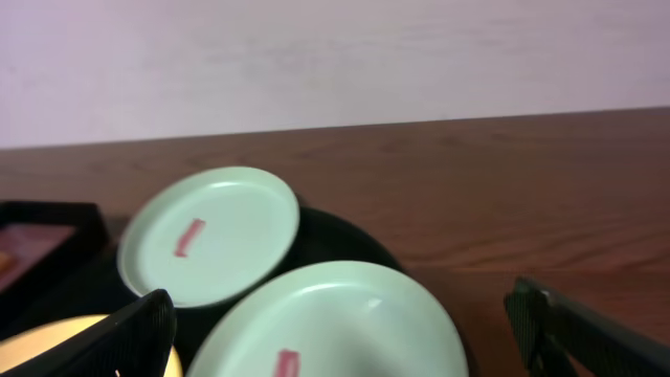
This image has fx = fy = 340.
Should the end effector go left or right so it's aligned with the back plate at (210, 236)? Don't guess: give "null" if it isn't shown.
left
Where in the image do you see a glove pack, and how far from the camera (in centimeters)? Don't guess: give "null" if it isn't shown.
null
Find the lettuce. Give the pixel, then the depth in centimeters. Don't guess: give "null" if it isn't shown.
null
